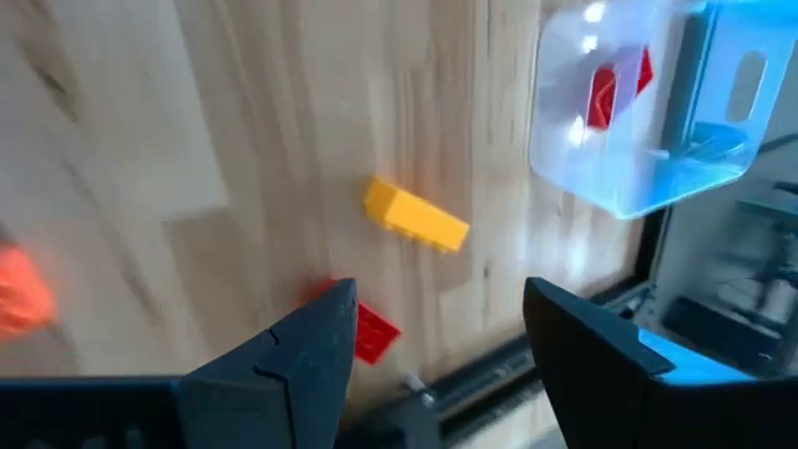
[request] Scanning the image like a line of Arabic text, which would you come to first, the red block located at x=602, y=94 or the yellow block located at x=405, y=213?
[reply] the red block
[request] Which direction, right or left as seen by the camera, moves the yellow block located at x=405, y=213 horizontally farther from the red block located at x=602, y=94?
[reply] left
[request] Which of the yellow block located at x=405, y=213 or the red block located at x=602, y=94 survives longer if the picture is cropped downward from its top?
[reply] the yellow block
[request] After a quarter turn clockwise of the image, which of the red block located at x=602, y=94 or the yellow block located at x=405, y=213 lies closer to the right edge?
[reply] the red block
